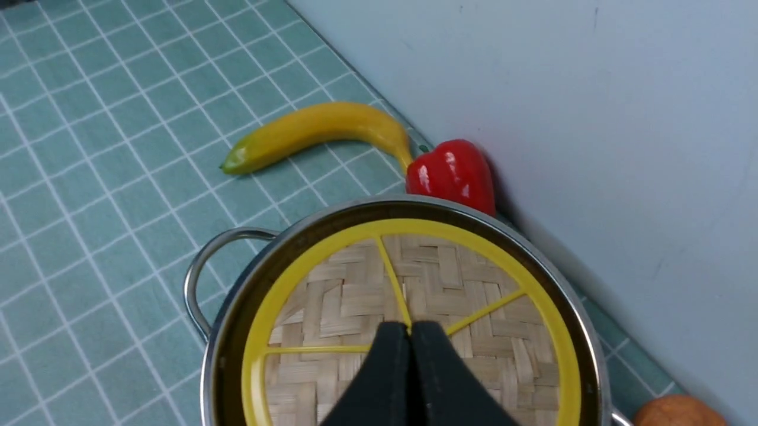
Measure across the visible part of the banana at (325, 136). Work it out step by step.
Actual size ≈ 16.3 cm
Endpoints: (242, 138), (407, 136)
Size in pixels = √((407 − 242)² + (138 − 136)²) = 165 px
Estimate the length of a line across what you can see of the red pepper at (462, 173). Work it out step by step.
Actual size ≈ 7.2 cm
Endpoints: (414, 160), (491, 181)
Size in pixels = √((491 − 414)² + (181 − 160)²) = 80 px
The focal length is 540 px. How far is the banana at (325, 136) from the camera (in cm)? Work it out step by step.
Distance = focal length × actual size / size in pixels = 540 × 16.3 / 165 = 53.3 cm
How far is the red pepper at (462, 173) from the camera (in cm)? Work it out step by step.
Distance = focal length × actual size / size in pixels = 540 × 7.2 / 80 = 48.6 cm
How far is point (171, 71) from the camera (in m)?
0.591
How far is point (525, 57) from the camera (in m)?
0.373
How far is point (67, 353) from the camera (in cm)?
44.1
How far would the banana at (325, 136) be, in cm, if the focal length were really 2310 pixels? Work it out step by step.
Distance = focal length × actual size / size in pixels = 2310 × 16.3 / 165 = 228.2 cm
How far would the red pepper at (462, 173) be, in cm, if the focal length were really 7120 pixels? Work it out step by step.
Distance = focal length × actual size / size in pixels = 7120 × 7.2 / 80 = 640.8 cm
